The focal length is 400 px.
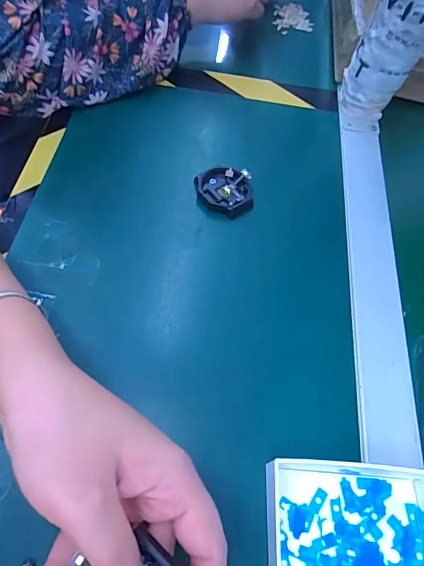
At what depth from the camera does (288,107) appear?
45.9 centimetres

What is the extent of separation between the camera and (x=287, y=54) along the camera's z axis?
558mm

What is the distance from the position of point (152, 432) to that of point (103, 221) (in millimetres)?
219

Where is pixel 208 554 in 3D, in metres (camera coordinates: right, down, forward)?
(-0.002, 0.119, 0.178)

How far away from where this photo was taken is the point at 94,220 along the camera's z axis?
13.88 inches

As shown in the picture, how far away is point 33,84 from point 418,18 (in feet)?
1.173

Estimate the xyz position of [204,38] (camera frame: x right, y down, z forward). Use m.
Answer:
(-0.011, -0.304, 0.493)

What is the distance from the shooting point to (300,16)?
566mm

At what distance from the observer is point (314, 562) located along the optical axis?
0.240 metres

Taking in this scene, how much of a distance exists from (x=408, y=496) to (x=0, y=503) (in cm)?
25.0

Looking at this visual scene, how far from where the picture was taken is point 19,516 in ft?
0.751

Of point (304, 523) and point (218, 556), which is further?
point (304, 523)

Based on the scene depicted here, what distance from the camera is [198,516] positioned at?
7.07 inches

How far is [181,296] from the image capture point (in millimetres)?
321

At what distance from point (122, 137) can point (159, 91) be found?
0.258 feet

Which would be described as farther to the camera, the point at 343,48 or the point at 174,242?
the point at 343,48

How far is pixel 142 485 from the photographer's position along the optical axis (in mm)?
174

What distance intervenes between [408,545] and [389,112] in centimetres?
45.5

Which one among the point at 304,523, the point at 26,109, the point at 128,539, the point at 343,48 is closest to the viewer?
the point at 128,539

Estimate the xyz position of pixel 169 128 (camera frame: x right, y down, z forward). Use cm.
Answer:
(-4.8, -16.7, 42.9)

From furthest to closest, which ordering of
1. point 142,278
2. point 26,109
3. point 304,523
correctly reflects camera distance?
point 26,109, point 142,278, point 304,523

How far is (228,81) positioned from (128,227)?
241mm

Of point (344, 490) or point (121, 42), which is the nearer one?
point (344, 490)
